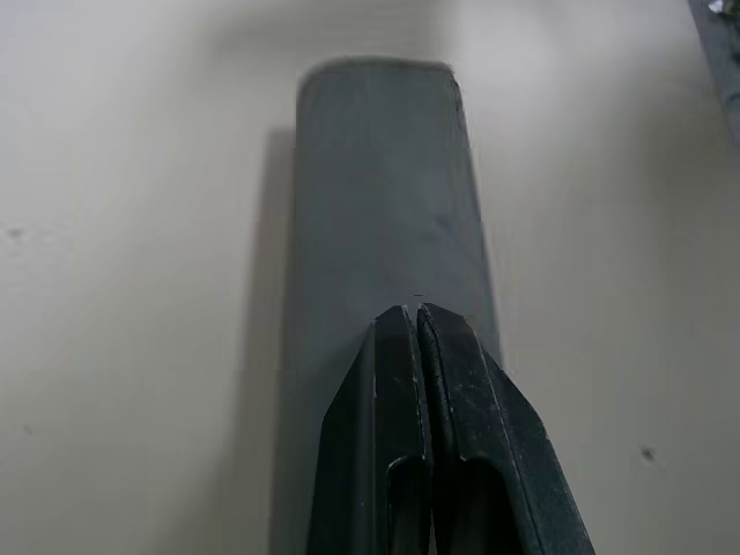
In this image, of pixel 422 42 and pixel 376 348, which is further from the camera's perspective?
pixel 422 42

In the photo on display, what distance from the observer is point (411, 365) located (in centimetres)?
7.1

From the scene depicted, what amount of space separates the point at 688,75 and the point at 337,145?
7.29 inches

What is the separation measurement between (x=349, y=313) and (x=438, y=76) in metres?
0.081

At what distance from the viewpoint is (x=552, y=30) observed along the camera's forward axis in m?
0.213

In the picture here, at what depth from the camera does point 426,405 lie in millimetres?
66

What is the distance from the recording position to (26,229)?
0.150 meters

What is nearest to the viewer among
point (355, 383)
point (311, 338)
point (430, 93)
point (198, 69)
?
point (355, 383)

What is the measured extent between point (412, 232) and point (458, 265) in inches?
0.54

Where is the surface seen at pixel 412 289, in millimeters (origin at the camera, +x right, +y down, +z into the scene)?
(9, 2, 104)

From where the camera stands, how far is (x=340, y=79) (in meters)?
0.135

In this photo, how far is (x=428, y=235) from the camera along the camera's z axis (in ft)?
0.366

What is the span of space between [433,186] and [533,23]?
5.90 inches

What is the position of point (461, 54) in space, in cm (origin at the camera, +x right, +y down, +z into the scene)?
(4.0, -9.9, 20.0)

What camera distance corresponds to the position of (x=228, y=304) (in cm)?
14.1

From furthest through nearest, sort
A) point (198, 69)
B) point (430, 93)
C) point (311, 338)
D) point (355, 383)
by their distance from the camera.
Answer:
point (198, 69)
point (430, 93)
point (311, 338)
point (355, 383)

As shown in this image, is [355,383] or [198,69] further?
[198,69]

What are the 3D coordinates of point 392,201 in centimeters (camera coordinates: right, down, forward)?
(0.6, -2.0, 11.5)

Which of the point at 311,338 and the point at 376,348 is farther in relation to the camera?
the point at 311,338

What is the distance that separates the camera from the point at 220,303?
141mm

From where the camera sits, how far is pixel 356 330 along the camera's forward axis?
0.099 m
